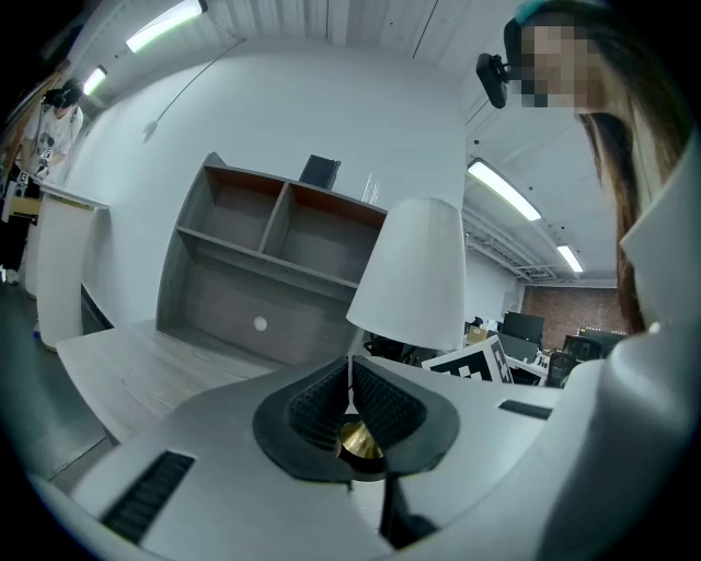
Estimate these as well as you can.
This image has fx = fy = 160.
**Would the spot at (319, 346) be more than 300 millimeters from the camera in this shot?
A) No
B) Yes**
B)

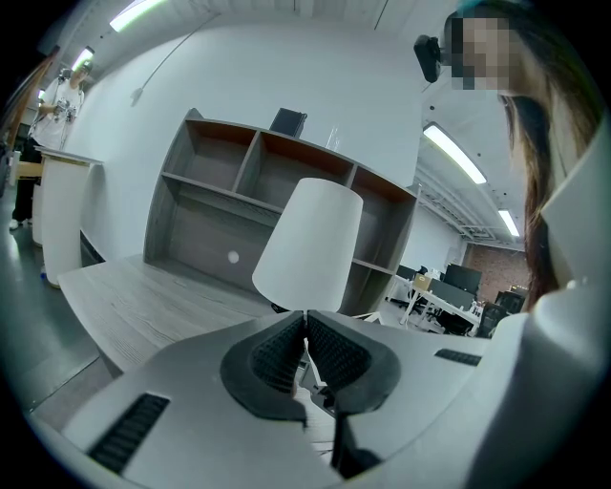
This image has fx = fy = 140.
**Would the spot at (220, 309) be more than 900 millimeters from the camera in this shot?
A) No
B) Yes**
A)

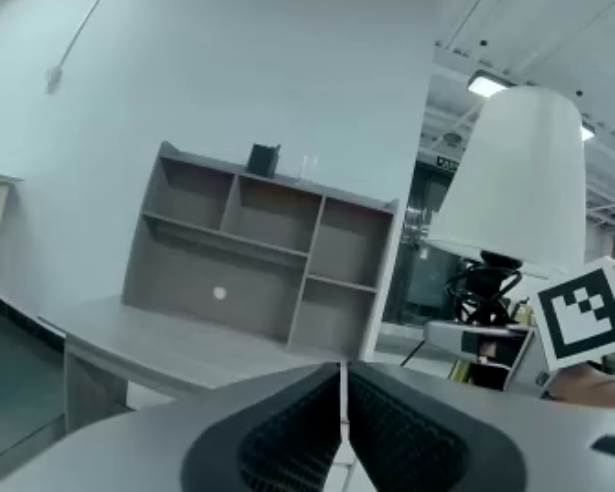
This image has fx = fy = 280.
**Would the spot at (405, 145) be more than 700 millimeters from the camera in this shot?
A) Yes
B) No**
A)

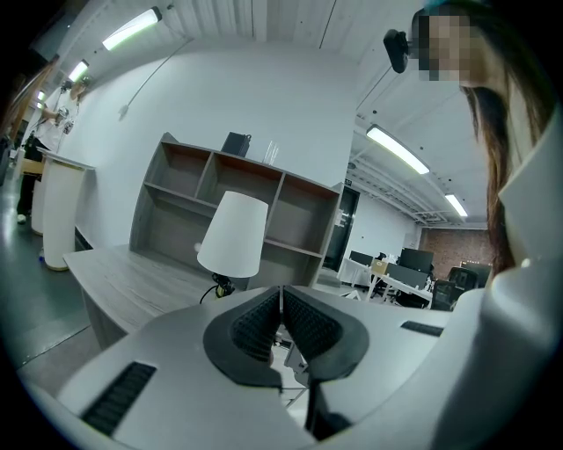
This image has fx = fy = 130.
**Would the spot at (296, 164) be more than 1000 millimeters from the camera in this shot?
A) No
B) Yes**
A)

